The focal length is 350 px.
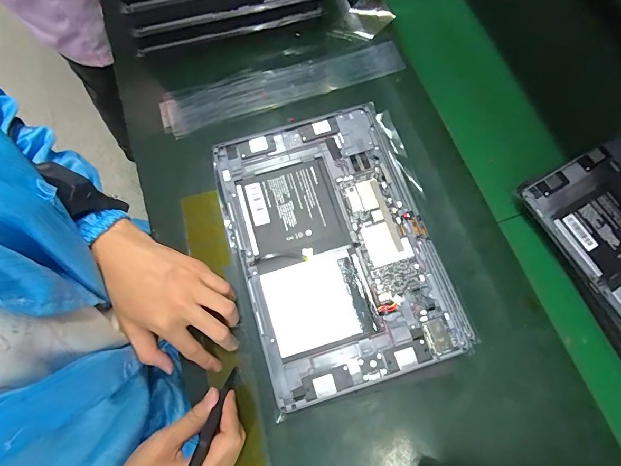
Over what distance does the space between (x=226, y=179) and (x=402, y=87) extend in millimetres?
277

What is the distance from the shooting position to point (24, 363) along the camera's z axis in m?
0.226

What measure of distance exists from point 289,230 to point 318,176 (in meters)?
0.063

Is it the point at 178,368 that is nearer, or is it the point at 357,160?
the point at 357,160

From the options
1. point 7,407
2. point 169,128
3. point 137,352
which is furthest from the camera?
point 169,128

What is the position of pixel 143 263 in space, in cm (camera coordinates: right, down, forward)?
(-16.0, 2.9, 33.7)

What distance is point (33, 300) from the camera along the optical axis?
231 mm

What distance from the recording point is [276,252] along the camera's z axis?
323 mm

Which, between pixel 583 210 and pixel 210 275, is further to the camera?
pixel 583 210

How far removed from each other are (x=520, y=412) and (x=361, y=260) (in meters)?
0.237

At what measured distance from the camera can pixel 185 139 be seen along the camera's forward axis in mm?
463

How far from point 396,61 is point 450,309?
349mm

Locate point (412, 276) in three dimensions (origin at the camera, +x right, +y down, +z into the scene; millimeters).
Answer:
(92, 39, 316)

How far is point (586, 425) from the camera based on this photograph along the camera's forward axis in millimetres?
357

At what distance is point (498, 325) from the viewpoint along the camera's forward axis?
38.4 cm

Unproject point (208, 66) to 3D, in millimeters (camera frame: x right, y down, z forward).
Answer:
(-150, -245, 517)

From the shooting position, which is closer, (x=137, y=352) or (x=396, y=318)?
(x=396, y=318)

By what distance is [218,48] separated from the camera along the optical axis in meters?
0.503

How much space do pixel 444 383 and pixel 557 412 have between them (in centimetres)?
11.3

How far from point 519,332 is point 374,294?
7.37 inches

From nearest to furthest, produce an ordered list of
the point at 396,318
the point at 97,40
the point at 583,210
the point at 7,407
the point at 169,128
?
1. the point at 7,407
2. the point at 396,318
3. the point at 583,210
4. the point at 169,128
5. the point at 97,40

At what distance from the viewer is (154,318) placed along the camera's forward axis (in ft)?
1.040

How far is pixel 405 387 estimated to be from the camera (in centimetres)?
37.2
